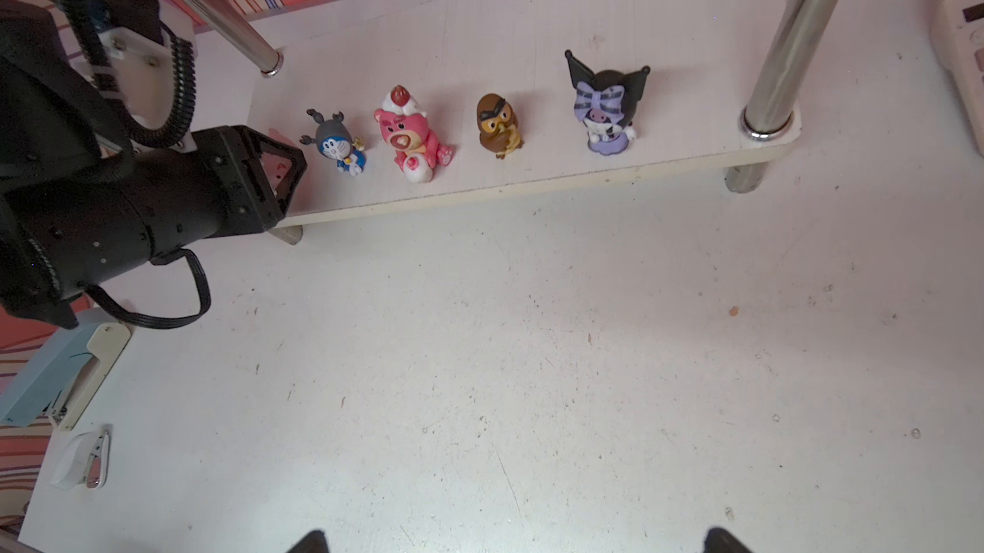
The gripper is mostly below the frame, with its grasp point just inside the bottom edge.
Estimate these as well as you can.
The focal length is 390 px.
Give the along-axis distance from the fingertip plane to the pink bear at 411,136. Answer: 27.1 cm
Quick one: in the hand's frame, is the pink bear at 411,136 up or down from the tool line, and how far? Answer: 7.6 cm up
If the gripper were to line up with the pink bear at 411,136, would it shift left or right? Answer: Left
